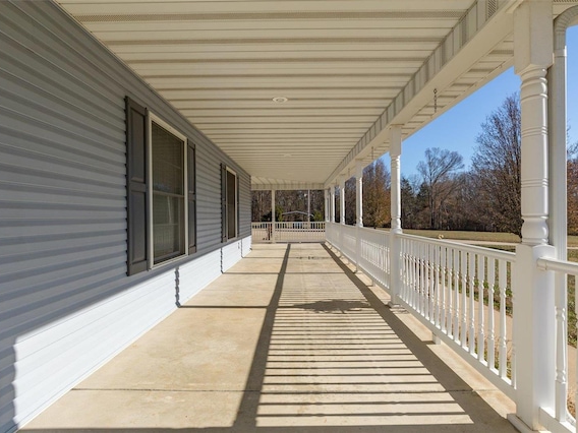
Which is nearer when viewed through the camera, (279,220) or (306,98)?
(306,98)

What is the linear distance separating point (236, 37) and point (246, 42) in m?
0.10

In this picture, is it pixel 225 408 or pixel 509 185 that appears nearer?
pixel 225 408

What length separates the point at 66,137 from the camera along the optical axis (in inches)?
101

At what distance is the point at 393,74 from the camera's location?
3.55m

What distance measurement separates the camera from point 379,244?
5617 mm

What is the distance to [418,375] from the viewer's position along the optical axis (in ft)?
8.71

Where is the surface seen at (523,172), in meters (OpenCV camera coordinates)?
(1.36, -0.26, 2.04)

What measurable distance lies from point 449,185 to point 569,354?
2884cm

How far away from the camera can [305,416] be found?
215cm

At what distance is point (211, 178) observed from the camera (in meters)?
6.80

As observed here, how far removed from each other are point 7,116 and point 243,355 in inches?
93.2

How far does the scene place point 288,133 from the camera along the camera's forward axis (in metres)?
6.12

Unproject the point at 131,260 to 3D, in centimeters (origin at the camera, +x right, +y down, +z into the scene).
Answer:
(-149, 42, 340)

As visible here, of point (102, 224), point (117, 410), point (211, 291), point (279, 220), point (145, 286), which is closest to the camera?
point (117, 410)

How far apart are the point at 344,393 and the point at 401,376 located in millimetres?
520

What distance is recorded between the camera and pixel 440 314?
321 cm

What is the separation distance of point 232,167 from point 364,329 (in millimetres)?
6359

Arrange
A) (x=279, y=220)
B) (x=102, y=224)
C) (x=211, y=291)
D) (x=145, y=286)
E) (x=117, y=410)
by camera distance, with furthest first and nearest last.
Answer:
(x=279, y=220) → (x=211, y=291) → (x=145, y=286) → (x=102, y=224) → (x=117, y=410)

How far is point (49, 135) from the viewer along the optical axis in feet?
7.82

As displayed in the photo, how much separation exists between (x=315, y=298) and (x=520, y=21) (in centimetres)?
396

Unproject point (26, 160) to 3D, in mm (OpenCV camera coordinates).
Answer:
(-1591, -343, 2183)

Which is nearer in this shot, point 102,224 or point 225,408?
point 225,408
